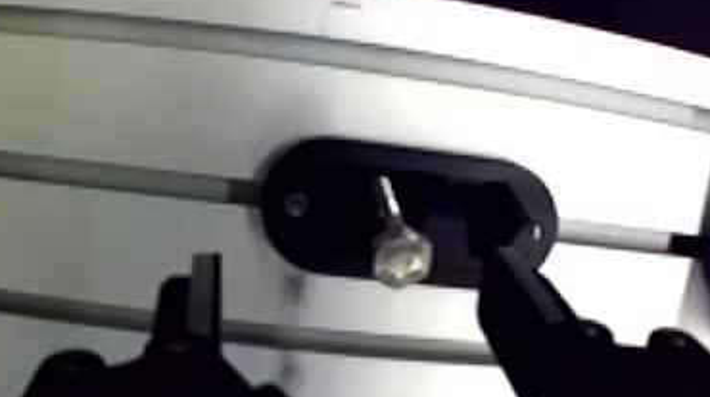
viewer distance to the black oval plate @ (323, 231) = 23.7 centimeters.
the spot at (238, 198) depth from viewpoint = 24.9 centimeters.
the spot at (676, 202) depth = 27.1 centimeters.
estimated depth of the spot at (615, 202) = 26.7 centimeters.
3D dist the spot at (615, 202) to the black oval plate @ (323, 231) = 11.3 centimeters.
